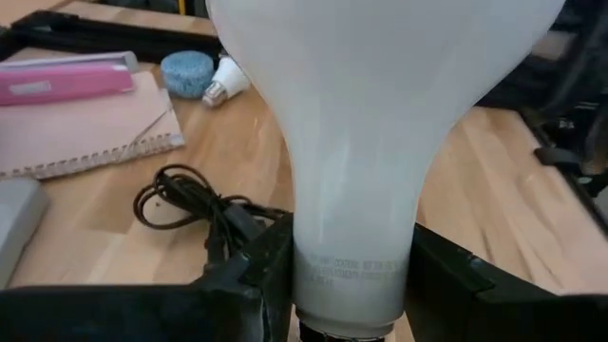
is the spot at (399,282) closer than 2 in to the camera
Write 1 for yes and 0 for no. 0
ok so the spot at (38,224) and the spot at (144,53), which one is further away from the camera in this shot the spot at (144,53)
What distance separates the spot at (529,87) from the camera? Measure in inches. 5.9 in
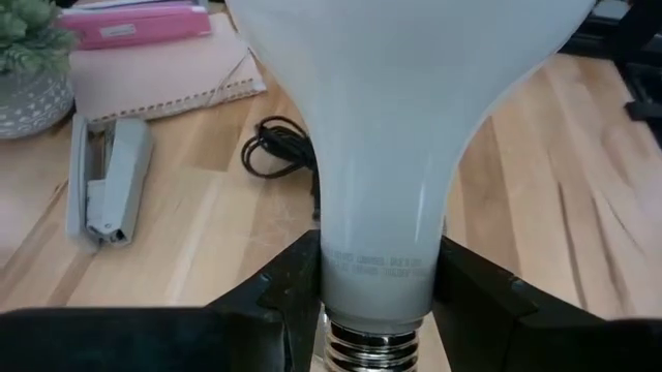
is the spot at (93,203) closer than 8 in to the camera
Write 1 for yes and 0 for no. 0
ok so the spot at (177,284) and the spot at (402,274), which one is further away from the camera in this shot the spot at (177,284)
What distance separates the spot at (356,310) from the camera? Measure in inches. 3.4 in
